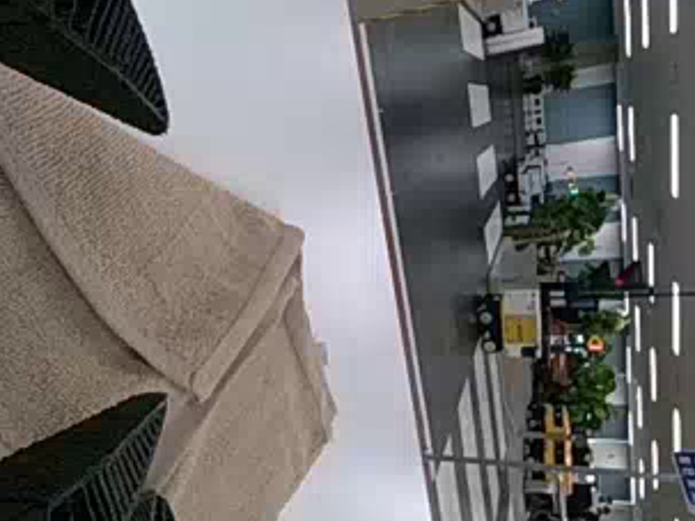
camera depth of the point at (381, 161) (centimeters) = 305.8
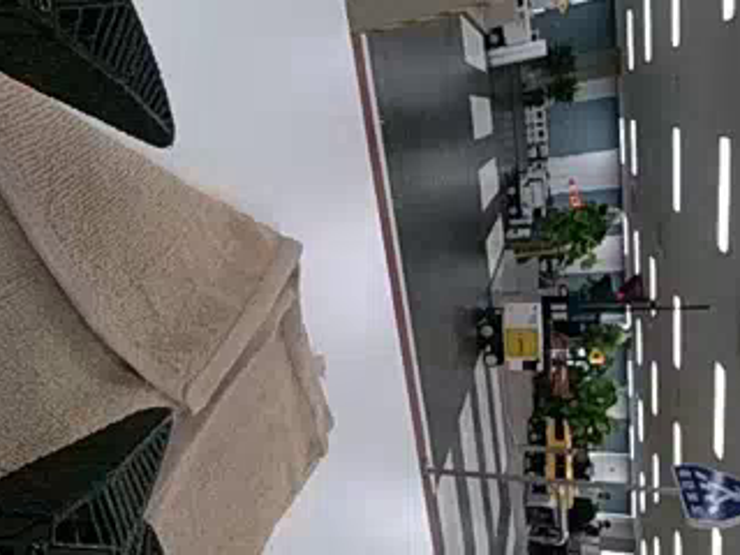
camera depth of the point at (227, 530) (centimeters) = 29.6
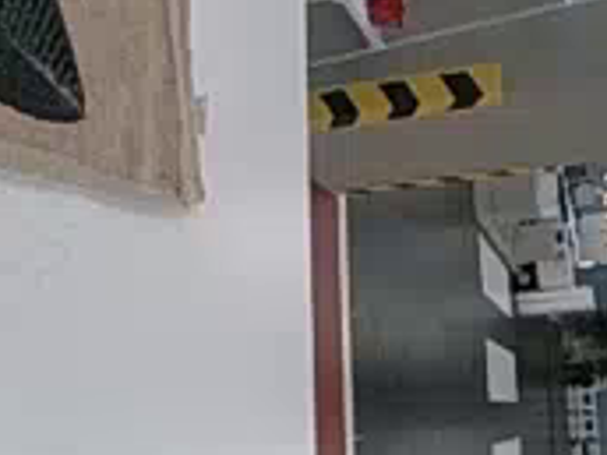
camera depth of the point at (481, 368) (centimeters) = 621.4
